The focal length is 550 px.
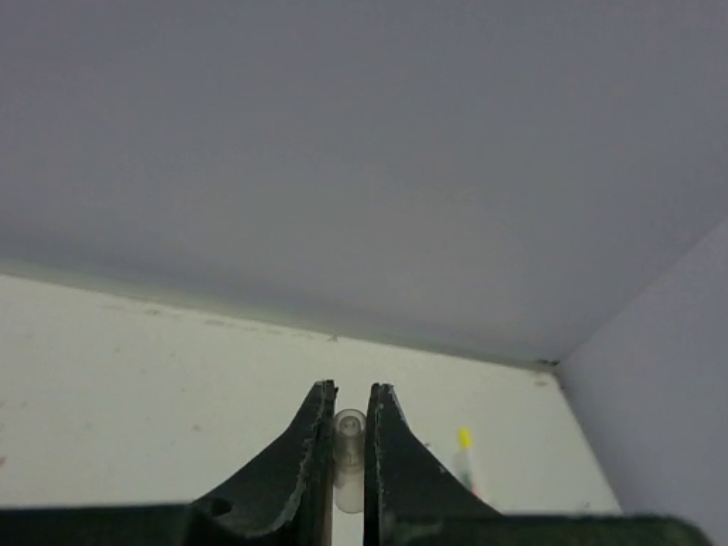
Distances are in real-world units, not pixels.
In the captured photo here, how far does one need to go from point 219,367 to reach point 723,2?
2.156ft

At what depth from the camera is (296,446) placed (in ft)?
0.32

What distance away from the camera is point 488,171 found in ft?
2.13

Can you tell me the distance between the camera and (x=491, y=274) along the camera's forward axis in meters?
0.79

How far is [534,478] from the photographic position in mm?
742

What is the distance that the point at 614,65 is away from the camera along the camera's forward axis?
58.1 centimetres

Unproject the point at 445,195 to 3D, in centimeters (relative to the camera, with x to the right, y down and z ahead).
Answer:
(9.8, -9.3, 66.4)

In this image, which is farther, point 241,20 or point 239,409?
point 239,409

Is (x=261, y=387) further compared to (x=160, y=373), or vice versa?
(x=261, y=387)

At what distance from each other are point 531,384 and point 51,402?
695 millimetres

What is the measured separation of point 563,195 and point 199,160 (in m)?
0.45

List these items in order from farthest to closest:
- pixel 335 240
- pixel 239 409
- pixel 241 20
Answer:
pixel 335 240, pixel 239 409, pixel 241 20

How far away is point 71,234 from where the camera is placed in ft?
1.96

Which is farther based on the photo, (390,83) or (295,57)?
(390,83)

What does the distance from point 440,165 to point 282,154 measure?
0.586ft

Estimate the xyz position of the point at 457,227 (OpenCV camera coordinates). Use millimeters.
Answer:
(121, -58, 706)

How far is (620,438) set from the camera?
0.88 meters

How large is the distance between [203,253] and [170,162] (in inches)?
4.87

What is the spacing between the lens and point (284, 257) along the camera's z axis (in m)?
0.68

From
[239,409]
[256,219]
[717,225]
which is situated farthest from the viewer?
[717,225]

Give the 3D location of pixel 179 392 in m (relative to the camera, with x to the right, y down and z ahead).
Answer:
(-0.189, 0.124, 0.571)

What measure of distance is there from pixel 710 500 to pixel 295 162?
0.73 m

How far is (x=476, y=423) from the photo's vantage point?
2.504ft
